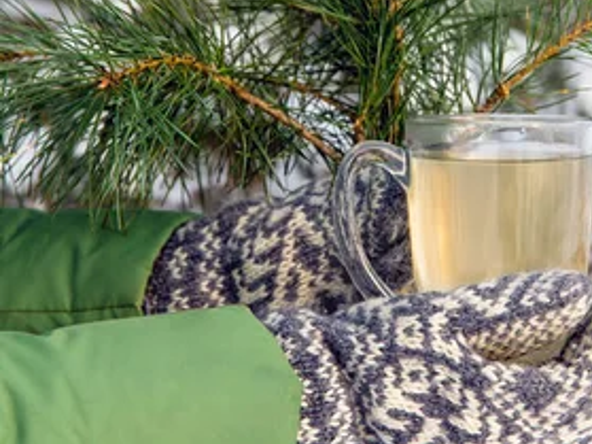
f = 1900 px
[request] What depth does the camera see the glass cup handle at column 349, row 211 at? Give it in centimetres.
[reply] Looks like 87.5 centimetres.
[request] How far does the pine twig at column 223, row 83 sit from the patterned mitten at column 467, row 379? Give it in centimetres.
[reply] Just about 19.0 centimetres.
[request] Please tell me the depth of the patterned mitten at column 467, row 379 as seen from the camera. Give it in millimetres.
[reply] It's roughly 795 millimetres from the lens.
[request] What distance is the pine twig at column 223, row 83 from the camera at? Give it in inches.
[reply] Roughly 34.9 inches from the viewpoint.
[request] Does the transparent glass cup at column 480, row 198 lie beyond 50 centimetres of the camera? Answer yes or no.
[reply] Yes.
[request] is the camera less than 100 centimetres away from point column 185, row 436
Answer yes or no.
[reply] Yes.
